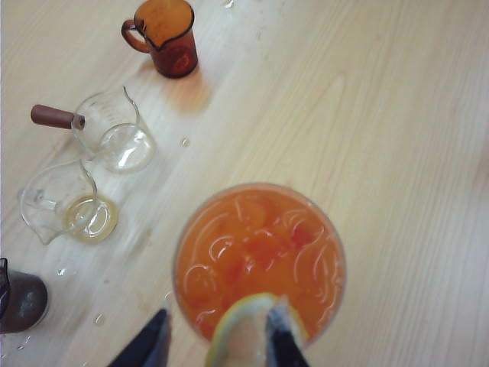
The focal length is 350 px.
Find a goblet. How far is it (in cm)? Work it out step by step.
Pixel: (260, 251)
Edges: (176, 262), (343, 263)
Size in the image = sqrt((343 - 176)^2 + (263 - 262)^2) = 167 px
True size: about 6.9 cm
Distance from the camera = focal length * true size / size in the image = 350 * 6.9 / 167 = 14.5 cm
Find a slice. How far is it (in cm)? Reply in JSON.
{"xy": [233, 336], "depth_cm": 10.2}
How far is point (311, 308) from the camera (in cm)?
14.0
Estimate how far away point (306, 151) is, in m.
0.367
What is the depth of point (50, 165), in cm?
35.7
